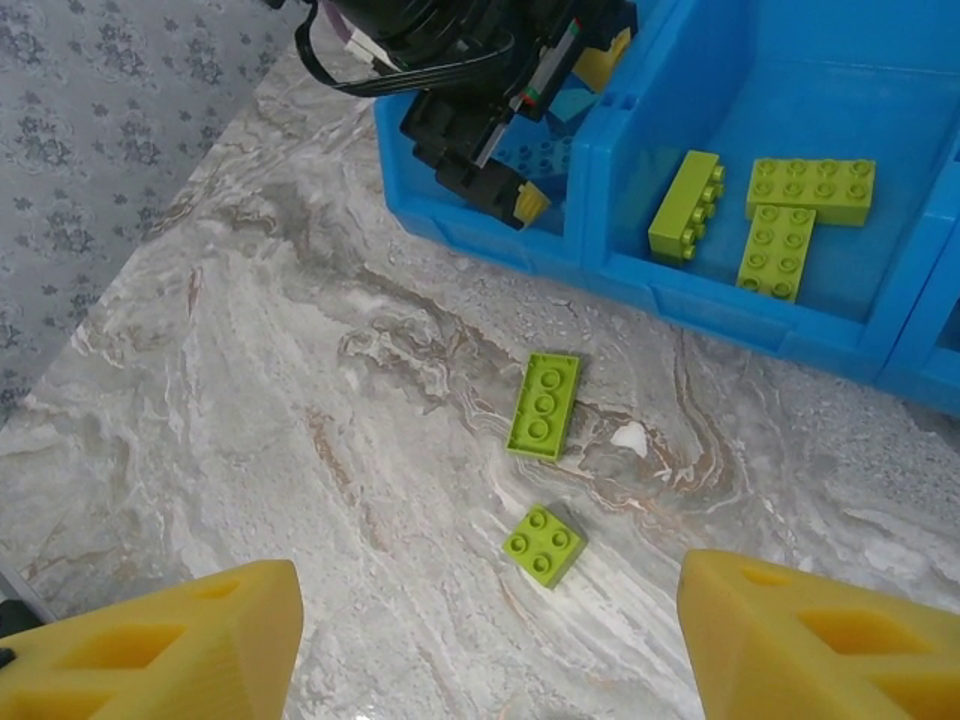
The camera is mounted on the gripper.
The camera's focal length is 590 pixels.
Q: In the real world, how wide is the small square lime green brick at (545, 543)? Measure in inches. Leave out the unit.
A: 1.3
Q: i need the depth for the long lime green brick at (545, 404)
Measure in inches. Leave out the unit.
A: 13.8
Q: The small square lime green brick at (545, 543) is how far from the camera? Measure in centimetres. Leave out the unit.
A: 30.8
